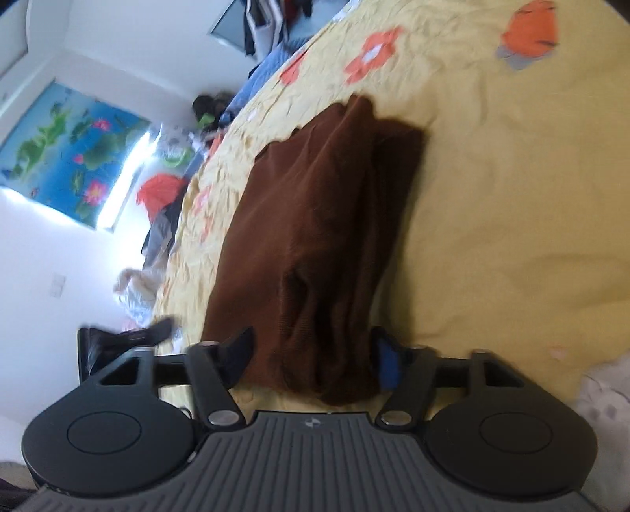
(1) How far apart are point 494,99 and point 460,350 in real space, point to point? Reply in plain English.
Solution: The real-world distance between point 494,99 and point 460,350 is approximately 14.2 cm.
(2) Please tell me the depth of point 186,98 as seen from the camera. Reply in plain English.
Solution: From the viewpoint of this photo, point 186,98 is 259.7 cm away.
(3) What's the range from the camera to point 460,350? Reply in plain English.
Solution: Point 460,350 is at a depth of 11.0 cm.
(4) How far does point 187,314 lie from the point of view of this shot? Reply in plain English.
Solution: The range from the camera to point 187,314 is 47.5 cm.
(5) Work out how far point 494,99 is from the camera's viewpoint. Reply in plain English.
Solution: The distance from the camera to point 494,99 is 12.6 cm.
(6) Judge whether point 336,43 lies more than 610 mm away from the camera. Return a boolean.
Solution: False
